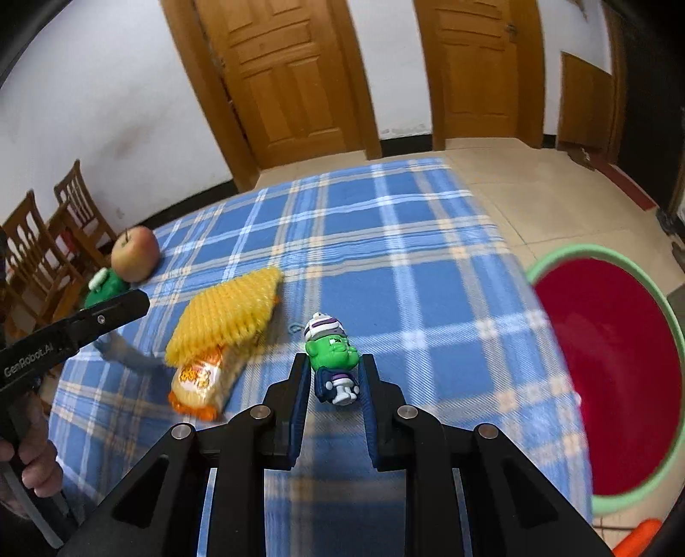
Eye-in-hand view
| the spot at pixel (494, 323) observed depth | 5.7 in |
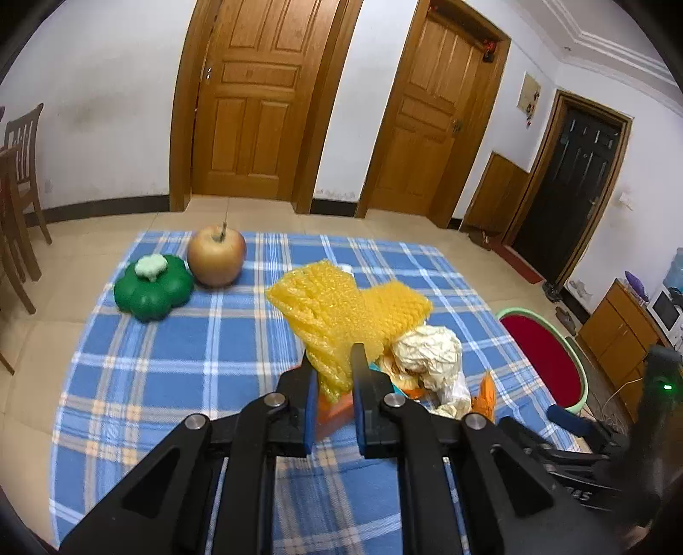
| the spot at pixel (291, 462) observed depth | 6.0 in |
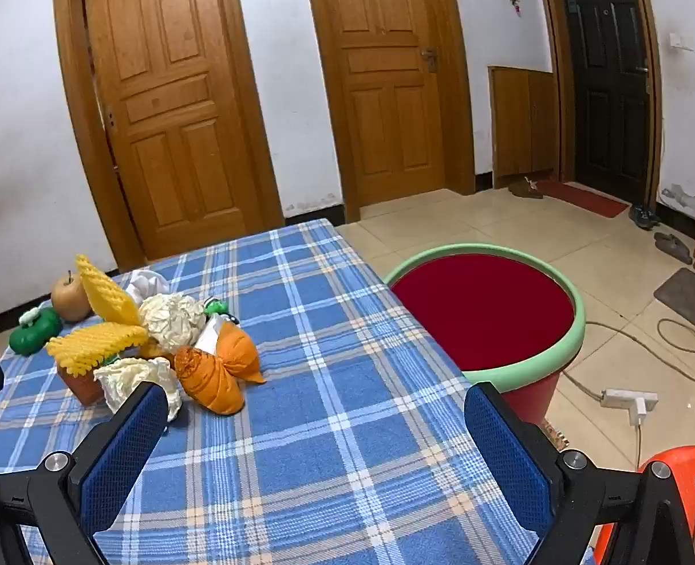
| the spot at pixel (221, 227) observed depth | 79.3 in |
